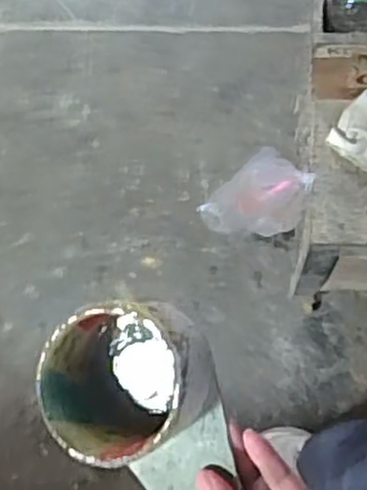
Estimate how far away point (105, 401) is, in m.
0.36
